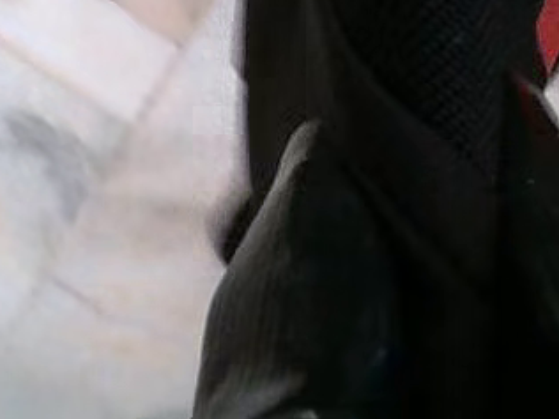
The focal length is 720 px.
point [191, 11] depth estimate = 86.3 cm
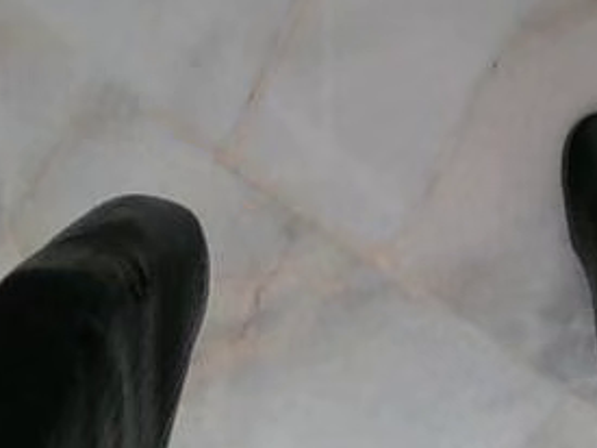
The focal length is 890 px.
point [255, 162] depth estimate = 64.8 cm
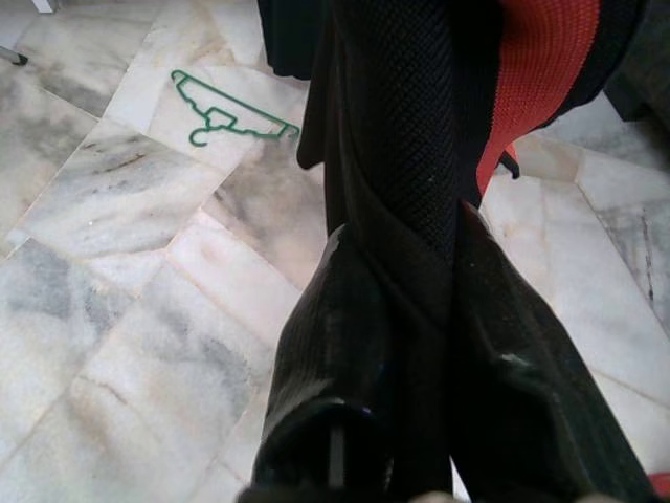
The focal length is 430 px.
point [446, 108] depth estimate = 6.3 cm
